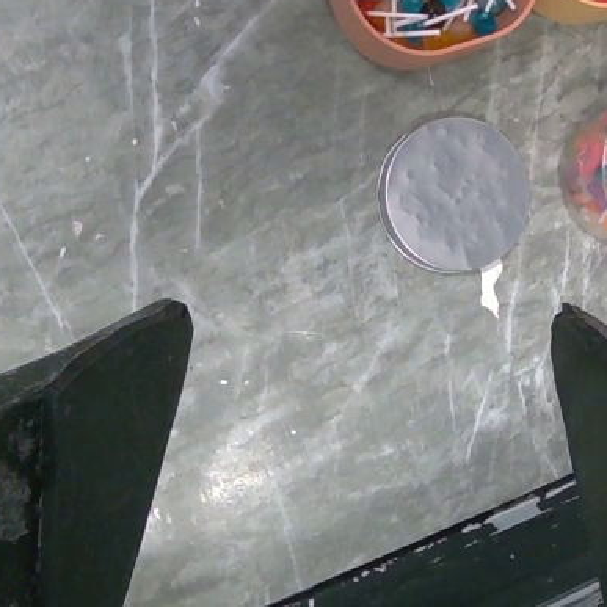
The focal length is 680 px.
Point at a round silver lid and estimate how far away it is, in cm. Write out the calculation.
Pixel: (454, 184)
Edges: (454, 116), (454, 272)
Size in the image = 272 - 116 = 156 px
Real size ≈ 8.2 cm
Distance from the camera = focal length · real size / size in the image = 680 · 8.2 / 156 = 35.7 cm
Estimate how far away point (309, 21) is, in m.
0.351
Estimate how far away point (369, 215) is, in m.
0.360
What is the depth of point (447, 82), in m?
0.371
